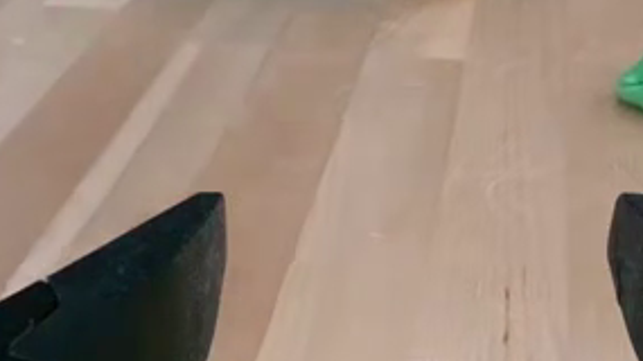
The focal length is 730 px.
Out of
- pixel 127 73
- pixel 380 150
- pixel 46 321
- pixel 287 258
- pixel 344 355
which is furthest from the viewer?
pixel 127 73

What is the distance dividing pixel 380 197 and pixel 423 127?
0.148 ft

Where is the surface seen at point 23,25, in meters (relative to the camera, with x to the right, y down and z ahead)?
(-0.157, -0.082, 0.387)

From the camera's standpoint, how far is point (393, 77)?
0.33 m

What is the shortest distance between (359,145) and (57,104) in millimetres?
140

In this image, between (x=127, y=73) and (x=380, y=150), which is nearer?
(x=380, y=150)

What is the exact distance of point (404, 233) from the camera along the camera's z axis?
0.26 metres

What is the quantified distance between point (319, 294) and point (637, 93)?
6.19 inches

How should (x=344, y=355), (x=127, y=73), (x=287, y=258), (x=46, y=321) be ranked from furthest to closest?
(x=127, y=73), (x=287, y=258), (x=344, y=355), (x=46, y=321)

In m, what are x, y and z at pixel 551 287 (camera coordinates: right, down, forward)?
(0.076, 0.035, 0.241)

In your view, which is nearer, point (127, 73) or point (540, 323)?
point (540, 323)

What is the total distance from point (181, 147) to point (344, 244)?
8.7 cm

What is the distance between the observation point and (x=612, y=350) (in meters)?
0.22

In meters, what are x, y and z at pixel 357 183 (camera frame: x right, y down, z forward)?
(0.014, 0.001, 0.283)

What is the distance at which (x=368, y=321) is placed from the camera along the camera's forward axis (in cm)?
23.6

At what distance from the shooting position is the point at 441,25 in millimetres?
362

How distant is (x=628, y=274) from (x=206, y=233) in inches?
2.25

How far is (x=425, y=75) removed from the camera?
331 mm

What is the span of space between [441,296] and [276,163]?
0.09 m

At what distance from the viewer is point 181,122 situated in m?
0.32

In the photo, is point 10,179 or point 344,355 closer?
point 344,355

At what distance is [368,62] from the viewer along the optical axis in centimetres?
34.2

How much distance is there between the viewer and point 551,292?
23.9 cm
